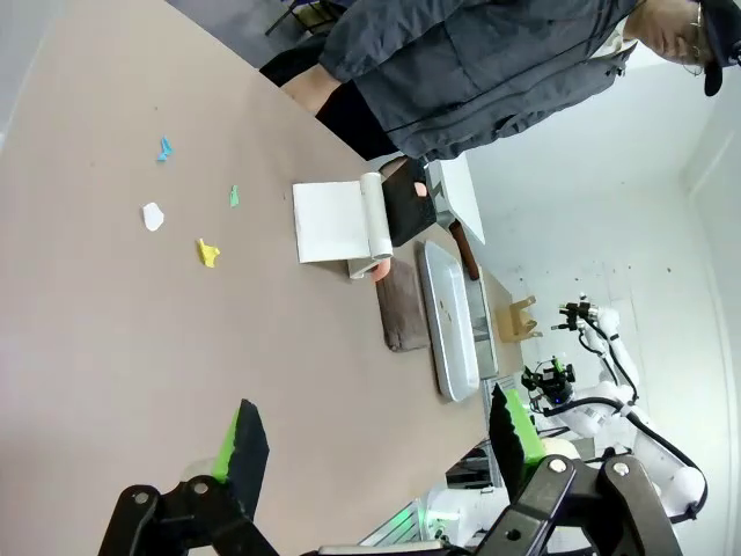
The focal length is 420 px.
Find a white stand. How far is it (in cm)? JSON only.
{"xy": [340, 214], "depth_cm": 50.5}
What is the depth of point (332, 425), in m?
0.479
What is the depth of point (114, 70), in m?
0.270
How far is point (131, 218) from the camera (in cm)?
28.2
